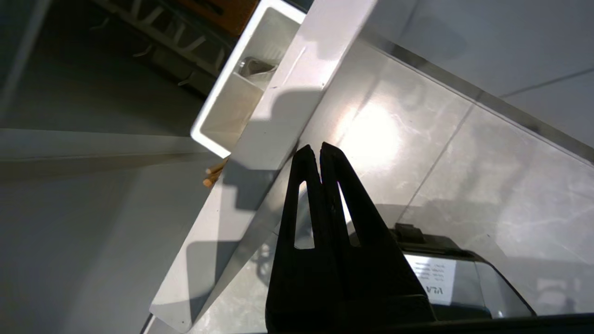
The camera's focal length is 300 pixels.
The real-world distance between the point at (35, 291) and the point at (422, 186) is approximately 82.7 centimeters.
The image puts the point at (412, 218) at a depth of 85.7 centimeters.
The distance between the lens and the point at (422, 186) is 84.1 centimeters.
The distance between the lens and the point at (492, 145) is 78.9 centimeters.
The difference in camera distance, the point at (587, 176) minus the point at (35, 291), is 51.0 centimeters.
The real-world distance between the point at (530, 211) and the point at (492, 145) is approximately 19.6 centimeters.
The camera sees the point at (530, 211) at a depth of 77.8 centimeters.
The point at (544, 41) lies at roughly 42.9 centimeters from the camera.
